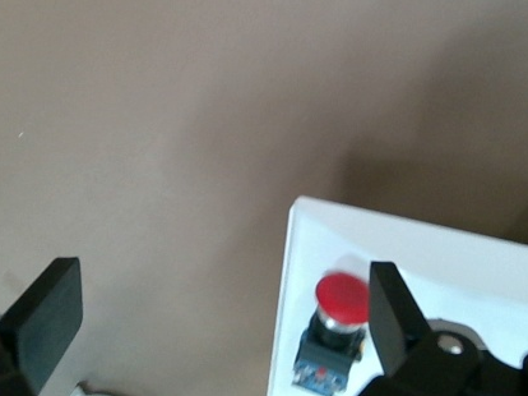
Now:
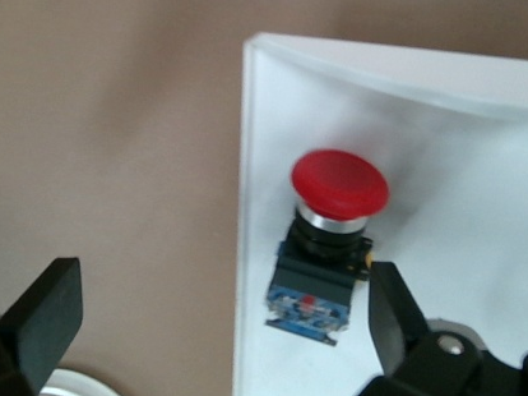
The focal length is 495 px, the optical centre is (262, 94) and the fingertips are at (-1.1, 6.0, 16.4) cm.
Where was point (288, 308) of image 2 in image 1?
[308, 374]
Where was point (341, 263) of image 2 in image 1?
[343, 349]
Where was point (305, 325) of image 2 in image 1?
[318, 387]
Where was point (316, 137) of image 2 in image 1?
[332, 263]
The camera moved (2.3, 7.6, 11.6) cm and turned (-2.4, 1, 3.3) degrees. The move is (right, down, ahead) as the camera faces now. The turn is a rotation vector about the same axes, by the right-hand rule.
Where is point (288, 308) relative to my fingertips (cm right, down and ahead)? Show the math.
Match in image 1: (308, 374)
Lens distortion: small, but the parallax is too slight for a reliable depth
Estimated depth ≈ 23.0 cm
Right of the camera = (x - centre x) · depth / focal length = (288 - 262) · 23.0 / 495 = 1.2 cm
Down from the camera = (y - centre y) · depth / focal length = (308 - 94) · 23.0 / 495 = 9.9 cm
Offset = (right, down, depth) - fingertips = (1.2, 9.9, 23.0) - (-1.1, 6.0, 16.4) = (2.3, 3.9, 6.6) cm
Would closing now pinch that exact spot? no
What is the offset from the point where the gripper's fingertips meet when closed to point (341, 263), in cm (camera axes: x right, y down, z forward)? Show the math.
Match in image 1: (343, 349)
Lens distortion: small
Without the rotation = (343, 349) rotated by (2.4, -1, -3.3) degrees = (346, 318)
Disparity in y = 318 - 263 = 55 px
Pixels from centre = 318 - 94 = 224 px
Depth = (focal length · move down - pixels from centre · move ahead) / disparity = (495 · 7.6 - 224 · 11.6) / 55 = (3762 - 2598.4) / 55 = 1163.6 / 55 = 21.2 cm
Right of the camera = (x - centre x) · depth / focal length = (341 - 262) · 21.2 / 495 = 3.4 cm
Down from the camera = (y - centre y) · depth / focal length = (263 - 94) · 21.2 / 495 = 7.2 cm
Offset = (right, down, depth) - fingertips = (3.4, 7.2, 21.2) - (-1.1, 6.0, 16.4) = (4.5, 1.2, 4.8) cm
Would closing now pinch that exact spot? no
